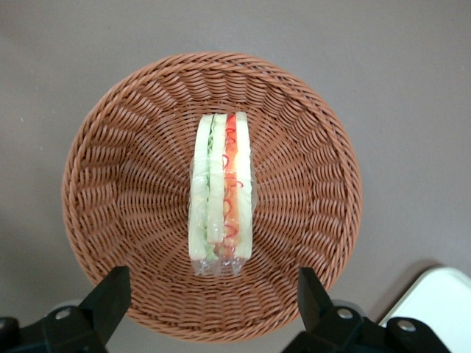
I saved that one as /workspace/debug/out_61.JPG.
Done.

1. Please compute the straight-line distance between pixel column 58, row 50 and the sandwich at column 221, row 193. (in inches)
I get 9.7 inches.
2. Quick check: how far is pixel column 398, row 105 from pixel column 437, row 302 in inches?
Somewhere around 10.0 inches.
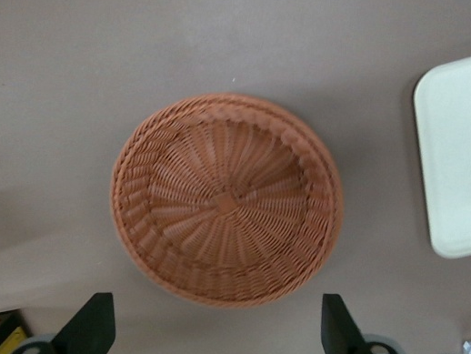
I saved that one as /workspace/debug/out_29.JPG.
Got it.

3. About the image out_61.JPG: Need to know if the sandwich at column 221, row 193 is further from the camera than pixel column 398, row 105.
Nope.
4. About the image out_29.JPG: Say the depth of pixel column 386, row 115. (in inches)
About 17.6 inches from the camera.
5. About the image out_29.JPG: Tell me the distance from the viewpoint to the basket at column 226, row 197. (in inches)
Around 19.1 inches.
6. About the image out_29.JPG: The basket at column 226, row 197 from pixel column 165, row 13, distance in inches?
The distance is about 9.5 inches.
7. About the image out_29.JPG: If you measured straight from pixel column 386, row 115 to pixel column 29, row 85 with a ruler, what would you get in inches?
Roughly 18.4 inches.
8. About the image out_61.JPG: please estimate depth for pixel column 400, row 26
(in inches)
12.2 inches.
